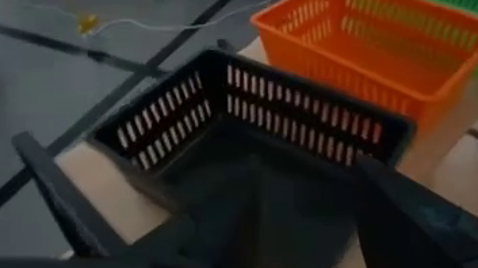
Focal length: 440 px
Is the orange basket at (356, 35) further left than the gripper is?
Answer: No.
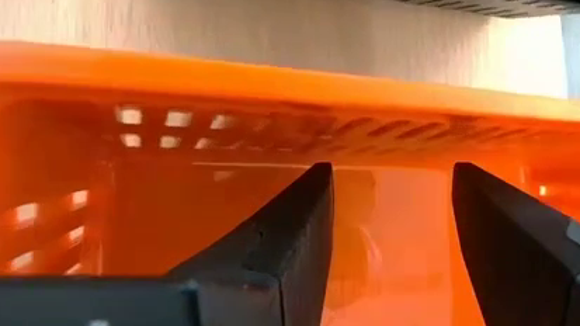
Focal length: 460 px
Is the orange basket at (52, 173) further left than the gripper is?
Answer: Yes.
